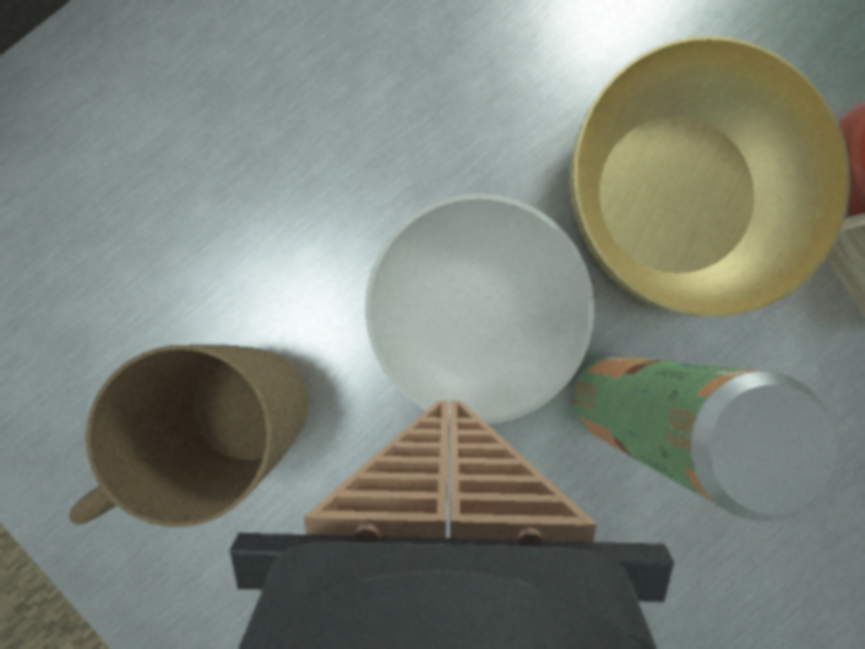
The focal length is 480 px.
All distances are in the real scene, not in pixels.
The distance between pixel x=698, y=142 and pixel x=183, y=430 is 0.355 meters.
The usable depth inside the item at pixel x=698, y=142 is 0.036 meters.
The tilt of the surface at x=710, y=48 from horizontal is 80°.
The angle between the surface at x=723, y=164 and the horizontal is 0°.
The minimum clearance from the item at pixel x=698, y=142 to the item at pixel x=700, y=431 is 0.029 meters.
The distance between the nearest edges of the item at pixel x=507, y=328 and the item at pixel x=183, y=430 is 0.046 meters.
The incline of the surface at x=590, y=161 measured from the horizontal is 38°.
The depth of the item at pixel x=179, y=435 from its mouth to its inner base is 0.087 meters.
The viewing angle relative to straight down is 3°.
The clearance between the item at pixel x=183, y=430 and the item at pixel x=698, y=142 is 0.178 meters.
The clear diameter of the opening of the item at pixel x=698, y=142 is 0.152 meters.
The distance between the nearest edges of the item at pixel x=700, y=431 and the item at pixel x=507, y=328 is 0.011 meters.
